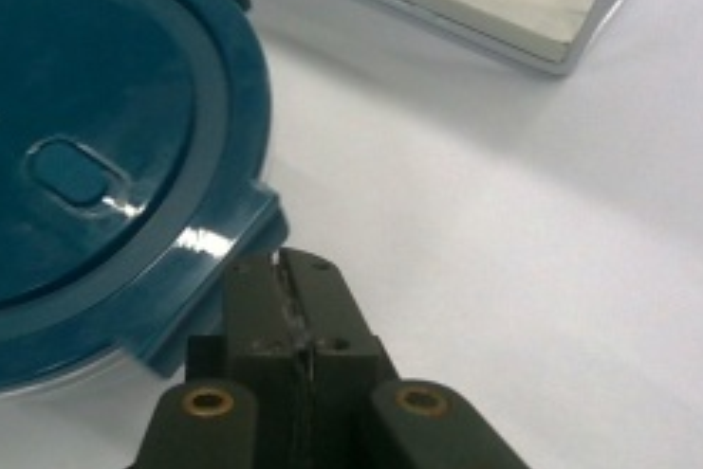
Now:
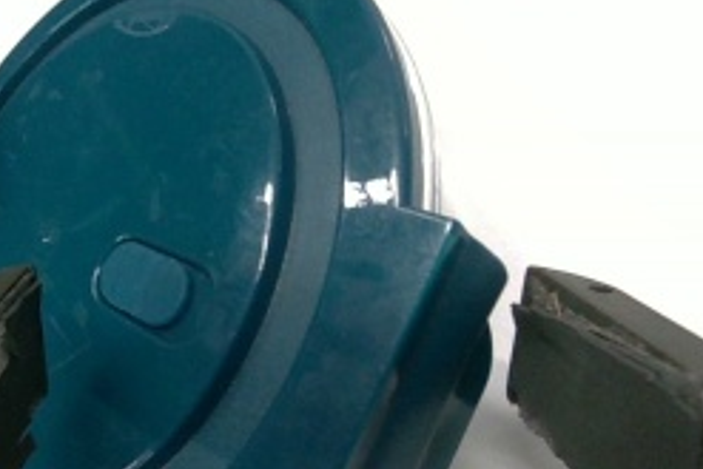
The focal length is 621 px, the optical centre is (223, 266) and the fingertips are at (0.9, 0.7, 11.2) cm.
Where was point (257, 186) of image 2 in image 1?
[168, 138]
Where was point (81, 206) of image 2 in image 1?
[21, 102]
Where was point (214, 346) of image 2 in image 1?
[117, 223]
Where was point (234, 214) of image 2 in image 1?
[148, 150]
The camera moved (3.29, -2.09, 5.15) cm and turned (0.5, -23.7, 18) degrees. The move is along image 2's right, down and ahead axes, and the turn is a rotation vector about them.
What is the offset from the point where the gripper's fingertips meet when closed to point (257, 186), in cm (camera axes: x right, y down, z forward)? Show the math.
Same point in image 1: (168, 138)
Lens distortion: small
With the camera's turn undone = (168, 138) rotated by (-0.5, 23.7, -18) degrees = (389, 122)
Parallax in x = 389 - 257 = 132 px
Pixels from centre = 389 - 223 = 166 px
Depth = (focal length * move right - pixels from centre * move ahead) / parallax = (621 * 3.29 - 166 * 5.15) / 132 = (2043.09 - 854.9) / 132 = 1188.19 / 132 = 9.0 cm
Right of the camera = (x - centre x) * depth / focal length = (257 - 223) * 9.0 / 621 = 0.5 cm
Down from the camera = (y - centre y) * depth / focal length = (186 - 266) * 9.0 / 621 = -1.2 cm
From the fingertips = (right, down, depth) - fingertips = (0.5, -1.2, 9.0) - (0.9, 0.7, 11.2) = (-0.4, -1.9, -2.2) cm
Would the fingertips close on that exact spot? no
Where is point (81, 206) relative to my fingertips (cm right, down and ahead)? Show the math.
Same point in image 1: (21, 102)
Lens distortion: small
With the camera's turn undone = (21, 102) rotated by (-0.5, 23.7, -18) degrees = (244, 144)
Parallax in x = 244 - 81 = 163 px
Pixels from centre = 244 - 223 = 21 px
Depth = (focal length * move right - pixels from centre * move ahead) / parallax = (621 * 3.29 - 21 * 5.15) / 163 = (2043.09 - 108.15) / 163 = 1934.94 / 163 = 11.9 cm
Right of the camera = (x - centre x) * depth / focal length = (81 - 223) * 11.9 / 621 = -2.7 cm
Down from the camera = (y - centre y) * depth / focal length = (206 - 266) * 11.9 / 621 = -1.1 cm
From the fingertips = (right, down, depth) - fingertips = (-2.7, -1.1, 11.9) - (0.9, 0.7, 11.2) = (-3.6, -1.8, 0.7) cm
Would the fingertips close on that exact spot? maybe
